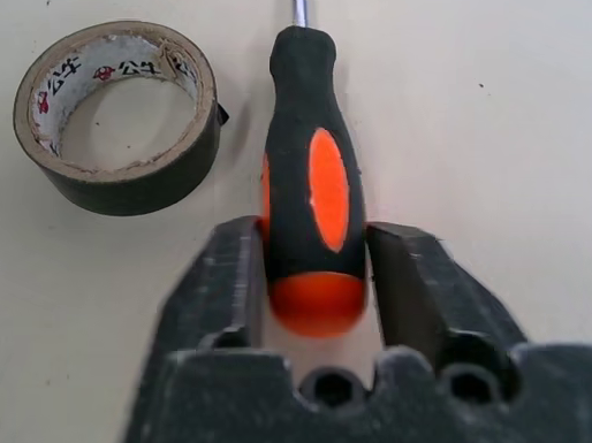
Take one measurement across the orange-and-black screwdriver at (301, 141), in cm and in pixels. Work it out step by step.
Real size ≈ 2.1 cm
Edges: (266, 142), (350, 140)
Size in pixels = √((350 - 266)² + (142 - 140)²) = 84 px
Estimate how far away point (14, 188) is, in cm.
12.3
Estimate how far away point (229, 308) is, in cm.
6.8
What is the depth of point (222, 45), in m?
0.15
